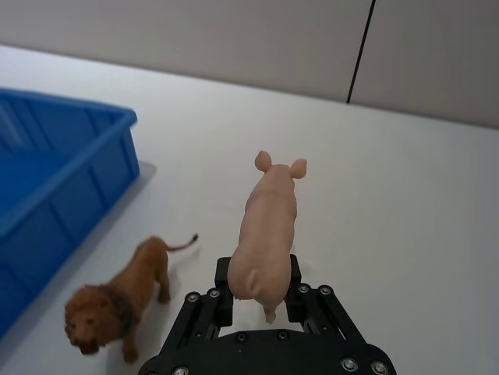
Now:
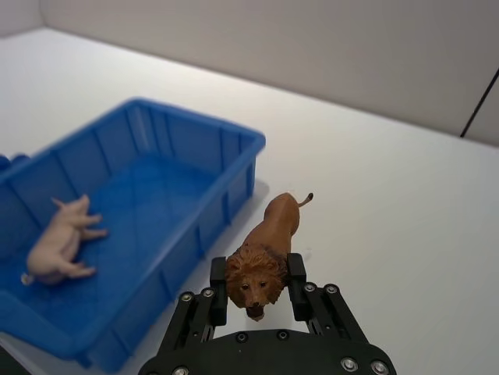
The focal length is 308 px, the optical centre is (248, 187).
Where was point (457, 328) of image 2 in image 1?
[332, 267]
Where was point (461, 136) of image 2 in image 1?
[347, 102]
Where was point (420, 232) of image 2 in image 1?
[304, 188]
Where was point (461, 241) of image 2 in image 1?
[340, 191]
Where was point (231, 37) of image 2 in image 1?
[116, 25]
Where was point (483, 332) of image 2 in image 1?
[354, 266]
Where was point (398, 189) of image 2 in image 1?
[286, 153]
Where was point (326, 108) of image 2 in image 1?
[220, 89]
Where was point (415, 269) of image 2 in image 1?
[298, 221]
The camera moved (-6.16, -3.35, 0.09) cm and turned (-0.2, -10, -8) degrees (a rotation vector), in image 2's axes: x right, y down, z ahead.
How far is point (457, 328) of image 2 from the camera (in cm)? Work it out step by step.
In image 1: (332, 267)
Lens distortion: small
Without the rotation = (332, 267) rotated by (0.2, 10, 8) degrees = (380, 286)
Shift in x = 380 − 457 = -77 px
Pixels from centre = 380 − 248 = 132 px
Depth = (focal length × move right − pixels from centre × move ahead) / shift = (308 × (-6.16) − 132 × 0.09) / (-77) = (-1897.28 − 11.88) / (-77) = -1909.16 / (-77) = 24.8 cm
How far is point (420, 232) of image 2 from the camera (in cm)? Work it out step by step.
In image 1: (304, 188)
Lens distortion: small
Without the rotation = (304, 188) rotated by (0.2, 10, 8) degrees = (361, 199)
Shift in x = 361 − 420 = -59 px
Pixels from centre = 361 − 248 = 113 px
Depth = (focal length × move right − pixels from centre × move ahead) / shift = (308 × (-6.16) − 113 × 0.09) / (-59) = (-1897.28 − 10.17) / (-59) = -1907.45 / (-59) = 32.3 cm
